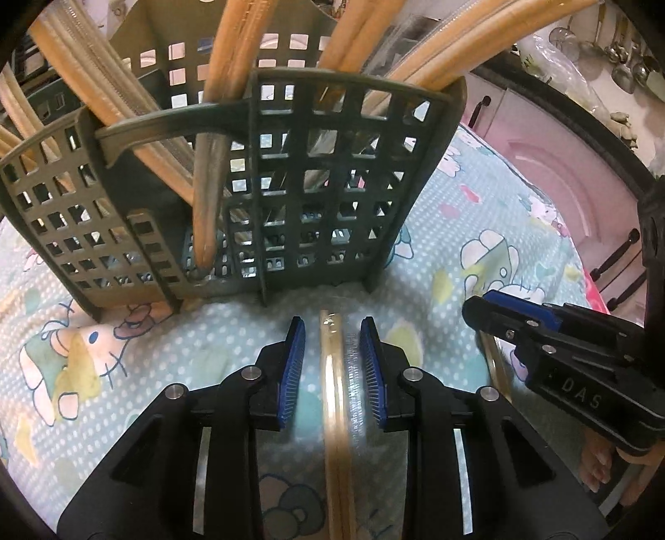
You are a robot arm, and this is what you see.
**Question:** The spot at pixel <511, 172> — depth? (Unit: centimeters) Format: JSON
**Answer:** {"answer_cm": 31.6}

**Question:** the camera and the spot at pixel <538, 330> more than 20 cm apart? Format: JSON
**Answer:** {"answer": false}

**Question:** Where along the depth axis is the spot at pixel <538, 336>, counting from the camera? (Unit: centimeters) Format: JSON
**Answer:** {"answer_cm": 8.2}

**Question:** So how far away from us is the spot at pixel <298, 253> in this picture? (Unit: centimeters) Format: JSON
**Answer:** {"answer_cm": 11.0}

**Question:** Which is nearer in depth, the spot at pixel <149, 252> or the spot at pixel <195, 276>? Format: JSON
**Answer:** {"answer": "spot at pixel <149, 252>"}

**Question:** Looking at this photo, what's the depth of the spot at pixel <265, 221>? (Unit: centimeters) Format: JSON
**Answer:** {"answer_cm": 9.3}

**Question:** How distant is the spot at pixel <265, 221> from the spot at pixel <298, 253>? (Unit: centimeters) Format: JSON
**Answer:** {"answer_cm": 2.3}

